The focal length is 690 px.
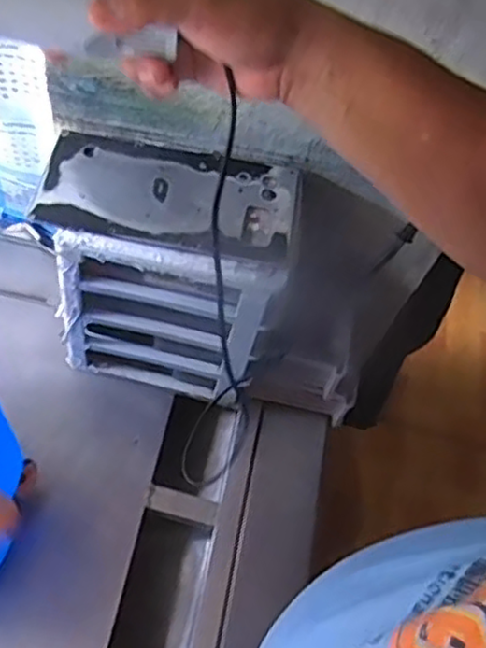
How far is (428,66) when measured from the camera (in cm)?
36.1

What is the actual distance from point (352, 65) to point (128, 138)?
1.257ft

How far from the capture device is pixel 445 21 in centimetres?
54.3

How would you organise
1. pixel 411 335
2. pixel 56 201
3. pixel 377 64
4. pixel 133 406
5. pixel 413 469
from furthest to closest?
pixel 413 469 > pixel 411 335 > pixel 133 406 > pixel 56 201 > pixel 377 64

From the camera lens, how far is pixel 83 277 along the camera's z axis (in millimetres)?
645

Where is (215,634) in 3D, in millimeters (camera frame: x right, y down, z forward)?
(-31, 304, 715)

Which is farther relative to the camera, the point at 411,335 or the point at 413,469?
the point at 413,469

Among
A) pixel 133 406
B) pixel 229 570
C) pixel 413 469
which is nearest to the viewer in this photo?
pixel 229 570

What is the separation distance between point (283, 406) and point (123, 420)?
0.189m

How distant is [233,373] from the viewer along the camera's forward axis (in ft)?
2.477

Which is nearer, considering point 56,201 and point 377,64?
point 377,64

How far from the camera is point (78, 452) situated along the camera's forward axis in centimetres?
78.8

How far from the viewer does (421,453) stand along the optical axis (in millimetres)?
1508

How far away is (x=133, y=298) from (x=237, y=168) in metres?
0.164

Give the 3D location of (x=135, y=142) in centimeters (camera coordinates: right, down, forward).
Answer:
(-11.1, -18.6, 68.0)

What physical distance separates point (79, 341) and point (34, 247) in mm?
210

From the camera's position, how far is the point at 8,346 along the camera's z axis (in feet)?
2.781

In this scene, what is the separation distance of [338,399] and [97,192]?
36.5cm

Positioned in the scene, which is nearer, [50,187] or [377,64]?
[377,64]

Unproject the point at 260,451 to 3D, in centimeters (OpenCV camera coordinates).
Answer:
(1.7, 14.1, 80.1)

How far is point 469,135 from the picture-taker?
361mm

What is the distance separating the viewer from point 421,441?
1.520m

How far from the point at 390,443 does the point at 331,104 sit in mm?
1224
